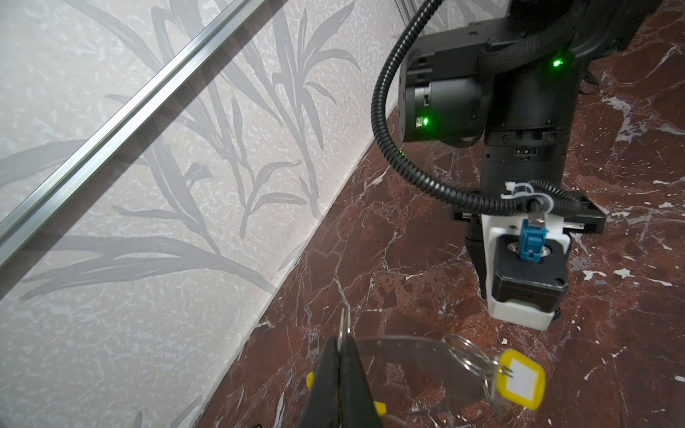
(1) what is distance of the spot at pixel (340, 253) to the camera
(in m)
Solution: 0.494 metres
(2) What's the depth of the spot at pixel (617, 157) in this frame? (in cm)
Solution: 29.4 centimetres
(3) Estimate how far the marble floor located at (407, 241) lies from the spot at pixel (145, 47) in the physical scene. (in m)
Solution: 0.524 metres
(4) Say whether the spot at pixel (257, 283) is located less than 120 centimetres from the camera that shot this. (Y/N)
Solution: Y
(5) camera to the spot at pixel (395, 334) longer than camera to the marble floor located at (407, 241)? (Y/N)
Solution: N
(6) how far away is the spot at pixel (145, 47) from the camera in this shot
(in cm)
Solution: 39.0 centimetres
